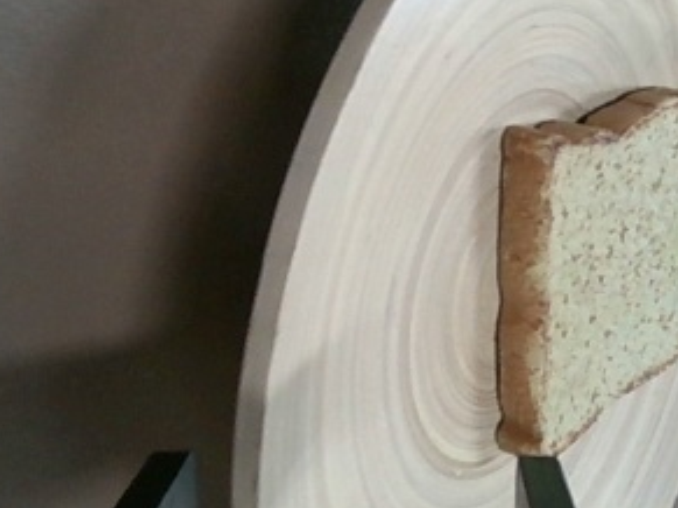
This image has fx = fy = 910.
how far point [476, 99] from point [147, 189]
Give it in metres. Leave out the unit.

0.106

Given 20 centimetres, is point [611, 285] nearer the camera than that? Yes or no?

no

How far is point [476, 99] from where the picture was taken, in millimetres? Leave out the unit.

258

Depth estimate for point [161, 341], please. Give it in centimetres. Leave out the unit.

21.0

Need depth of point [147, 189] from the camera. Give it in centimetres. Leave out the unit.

19.7

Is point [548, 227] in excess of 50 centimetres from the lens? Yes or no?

no

